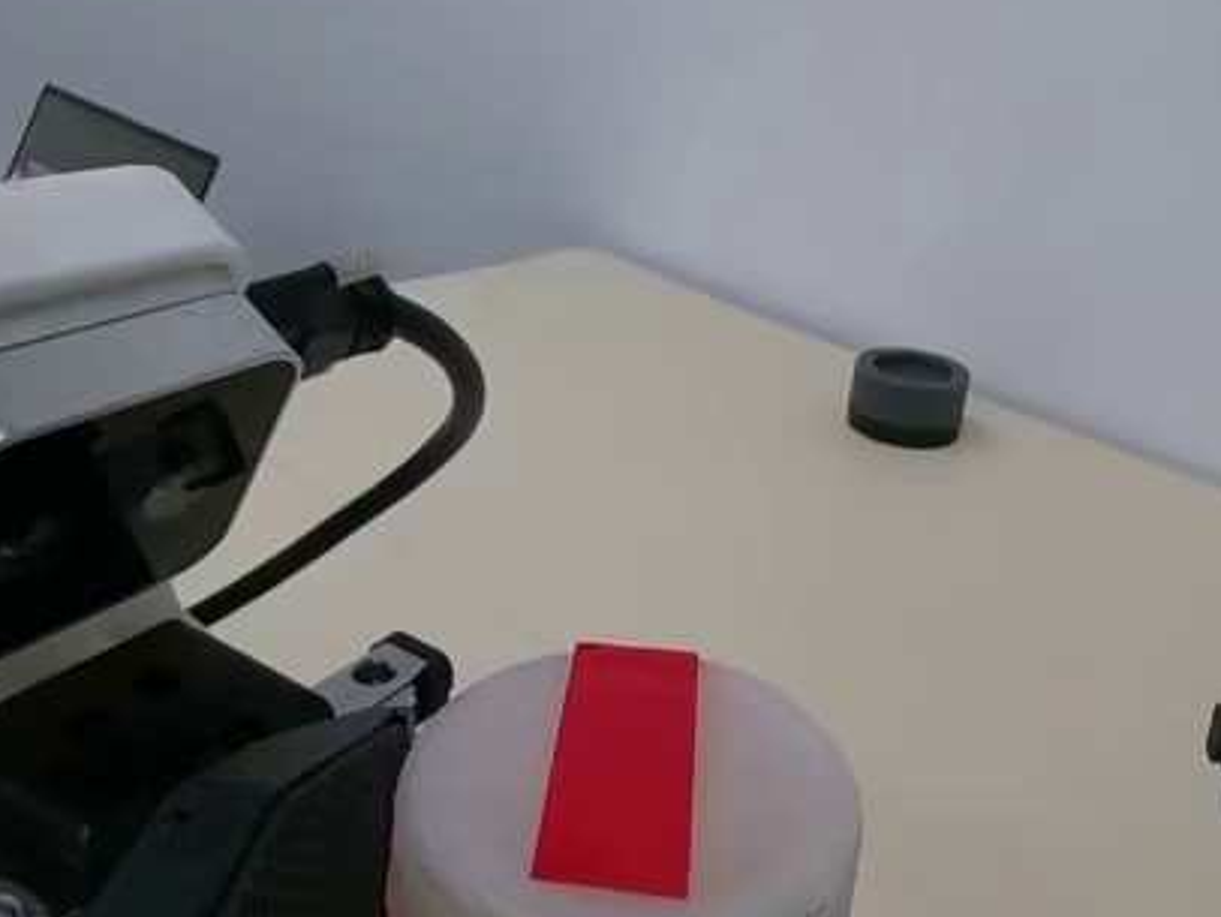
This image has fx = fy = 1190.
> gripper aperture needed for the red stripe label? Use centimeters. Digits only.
1.1
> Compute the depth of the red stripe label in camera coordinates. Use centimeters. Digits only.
9.5
